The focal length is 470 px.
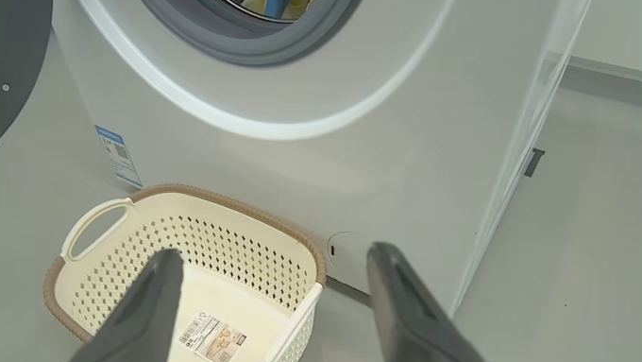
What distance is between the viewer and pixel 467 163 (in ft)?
1.308

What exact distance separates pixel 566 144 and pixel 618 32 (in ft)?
0.701

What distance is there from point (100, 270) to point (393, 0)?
44.8 centimetres

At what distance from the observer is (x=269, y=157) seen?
531 mm

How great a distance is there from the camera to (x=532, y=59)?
0.322 m

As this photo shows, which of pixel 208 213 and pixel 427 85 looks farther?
pixel 208 213

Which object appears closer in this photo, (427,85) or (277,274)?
(427,85)

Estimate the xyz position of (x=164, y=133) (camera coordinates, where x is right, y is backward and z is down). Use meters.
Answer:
(-0.209, -0.613, -0.064)

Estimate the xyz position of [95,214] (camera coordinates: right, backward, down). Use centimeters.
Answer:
(-26.5, -52.9, 3.9)

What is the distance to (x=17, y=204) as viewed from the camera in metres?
0.770

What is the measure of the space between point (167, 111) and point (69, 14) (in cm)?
17.0

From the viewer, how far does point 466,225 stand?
1.447 ft

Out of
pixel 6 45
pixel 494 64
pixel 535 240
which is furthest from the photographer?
pixel 535 240

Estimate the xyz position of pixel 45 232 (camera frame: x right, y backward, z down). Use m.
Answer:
(-0.449, -0.722, 0.083)

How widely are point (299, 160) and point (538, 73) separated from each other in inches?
9.75

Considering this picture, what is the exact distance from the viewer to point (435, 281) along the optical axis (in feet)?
1.677

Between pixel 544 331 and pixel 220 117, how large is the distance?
0.469m

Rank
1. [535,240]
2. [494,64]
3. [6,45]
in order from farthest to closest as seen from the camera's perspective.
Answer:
1. [535,240]
2. [6,45]
3. [494,64]

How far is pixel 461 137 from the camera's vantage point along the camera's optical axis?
386 mm

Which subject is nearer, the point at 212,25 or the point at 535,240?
the point at 212,25

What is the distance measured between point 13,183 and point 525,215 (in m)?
0.880

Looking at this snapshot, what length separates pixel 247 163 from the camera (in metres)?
0.558

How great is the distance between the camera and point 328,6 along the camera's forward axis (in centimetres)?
39.1
